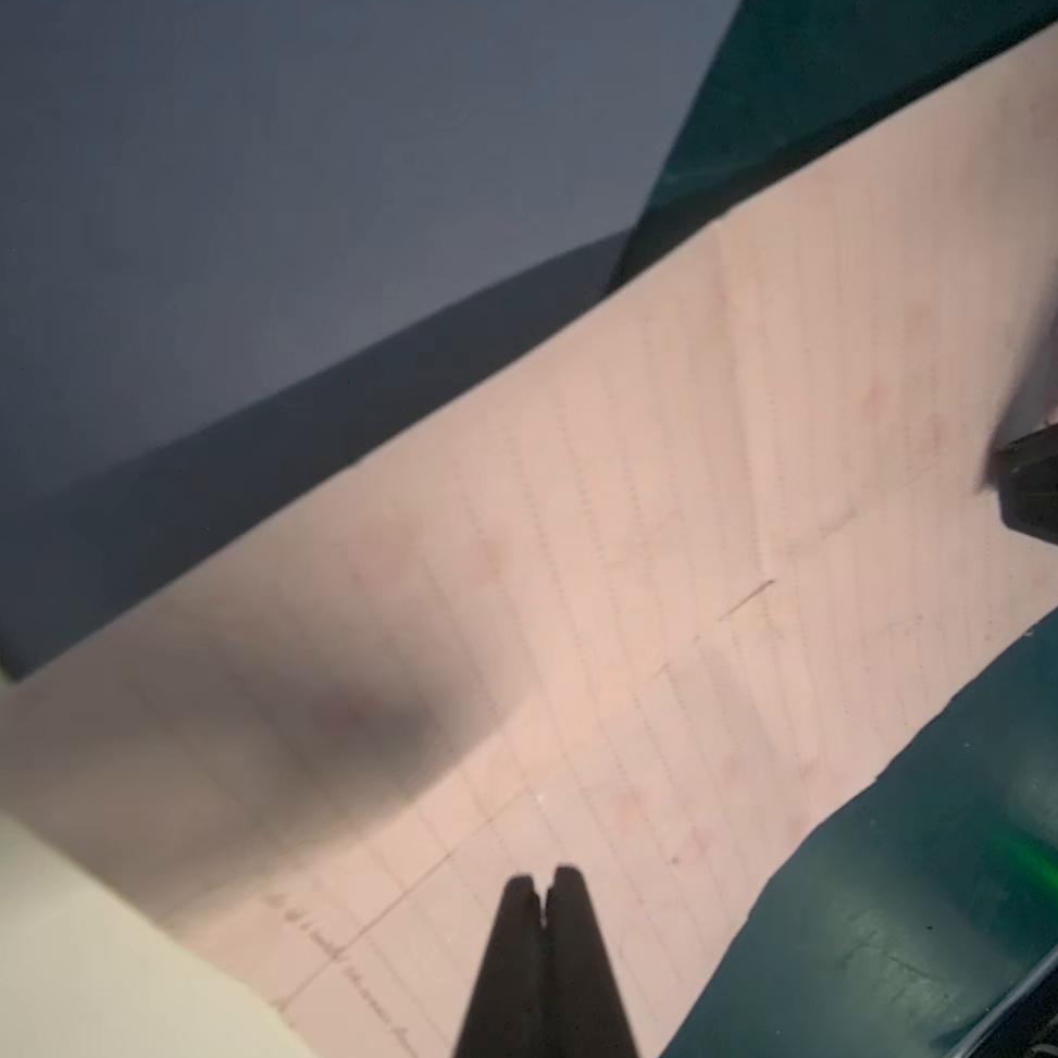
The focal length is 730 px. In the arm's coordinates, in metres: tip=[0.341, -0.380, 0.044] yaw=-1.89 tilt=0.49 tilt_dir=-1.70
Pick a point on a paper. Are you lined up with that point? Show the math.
Paper: at (610, 623)
Where the gripper would land: (471, 753)
Gap right in the image: about 0.024 m
Gap up in the image: about 0.016 m
Image right, in the arm's axes = (cos(yaw), sin(yaw)) = (cos(-1.89), sin(-1.89)) = (-0.314, -0.949)
Image up, in the arm's axes = (-sin(yaw), cos(yaw)) = (0.949, -0.314)
Move = gap right * image right + gap up * image up = 0.024 * (-0.314, -0.949) + 0.016 * (0.949, -0.314) = (0.008, -0.028) m
New position = tip + move = (0.341, -0.380) + (0.008, -0.028) = (0.349, -0.408) m
Distance to move = sqrt(0.008^2 + (-0.028)^2) = 0.029 m
Lined up (within 0.02 m)? 0.029 >= 0.02, so no
